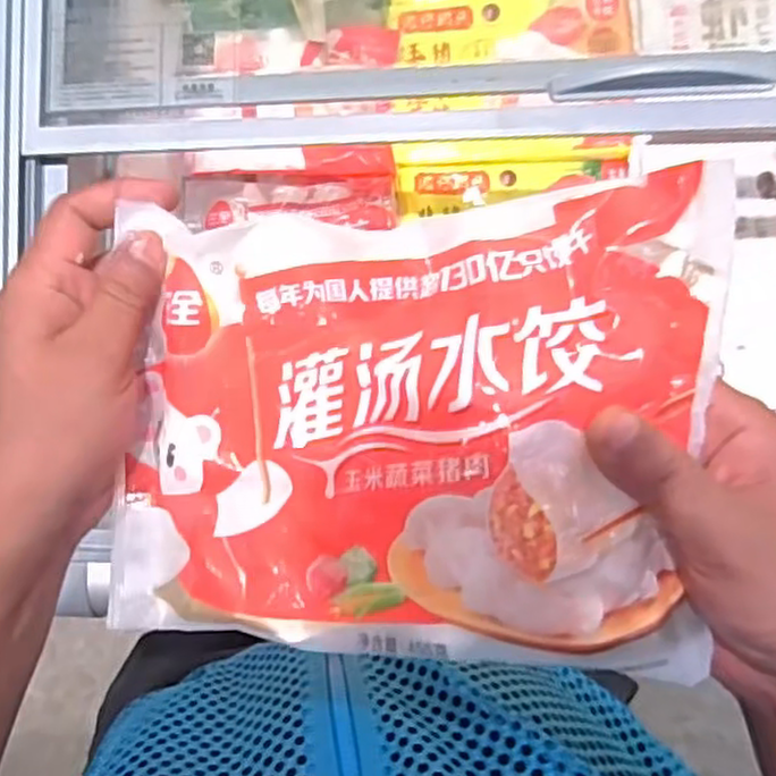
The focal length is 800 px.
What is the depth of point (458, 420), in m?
0.289
